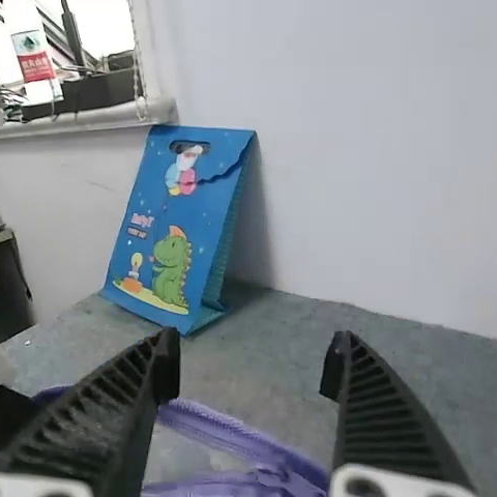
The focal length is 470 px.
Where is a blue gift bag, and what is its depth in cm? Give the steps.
Pixel: (170, 258)
Endpoints: (159, 323), (191, 127)
Span in the image = √((191 - 159)² + (323 - 127)²) = 199 px
Real span ≈ 24.4 cm
Depth = focal length × real span / span in the image = 470 × 24.4 / 199 = 57.6 cm
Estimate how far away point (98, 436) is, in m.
0.084
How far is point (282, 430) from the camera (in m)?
0.404
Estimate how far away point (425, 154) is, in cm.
42.6
